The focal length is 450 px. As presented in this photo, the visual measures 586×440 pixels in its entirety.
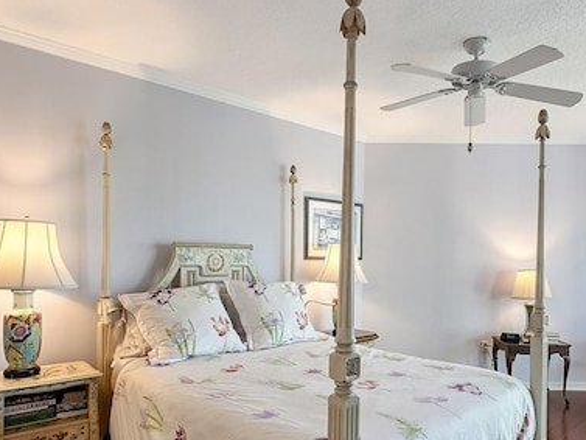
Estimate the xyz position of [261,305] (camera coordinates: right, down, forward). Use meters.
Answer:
(-0.20, 0.60, 3.15)

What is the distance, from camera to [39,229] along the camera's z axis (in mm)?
2578

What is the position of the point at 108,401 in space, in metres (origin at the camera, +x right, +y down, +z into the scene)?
(-1.11, 1.12, 2.83)

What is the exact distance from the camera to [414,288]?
15.0 ft

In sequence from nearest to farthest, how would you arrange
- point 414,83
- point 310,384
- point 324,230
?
point 310,384 → point 414,83 → point 324,230

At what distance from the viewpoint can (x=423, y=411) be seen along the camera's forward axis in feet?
5.84

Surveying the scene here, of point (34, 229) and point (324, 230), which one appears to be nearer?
point (34, 229)

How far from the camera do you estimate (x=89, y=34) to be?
285 cm

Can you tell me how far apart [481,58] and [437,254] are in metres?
2.33

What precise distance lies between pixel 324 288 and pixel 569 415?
2.39 meters

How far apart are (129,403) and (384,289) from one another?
2857 millimetres

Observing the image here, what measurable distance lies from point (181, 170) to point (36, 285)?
4.29ft

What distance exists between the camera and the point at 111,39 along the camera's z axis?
2.89 m

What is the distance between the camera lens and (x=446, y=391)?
6.67 feet

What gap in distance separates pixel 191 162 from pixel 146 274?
0.88 meters

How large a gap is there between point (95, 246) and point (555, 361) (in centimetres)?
439

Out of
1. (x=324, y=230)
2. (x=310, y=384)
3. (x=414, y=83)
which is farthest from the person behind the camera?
(x=324, y=230)

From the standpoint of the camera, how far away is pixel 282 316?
3170 mm

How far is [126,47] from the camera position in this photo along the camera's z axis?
299cm

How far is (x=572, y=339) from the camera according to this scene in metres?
4.33

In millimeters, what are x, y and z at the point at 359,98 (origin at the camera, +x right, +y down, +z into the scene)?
(550, -954, 3644)

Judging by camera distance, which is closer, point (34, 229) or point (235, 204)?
point (34, 229)
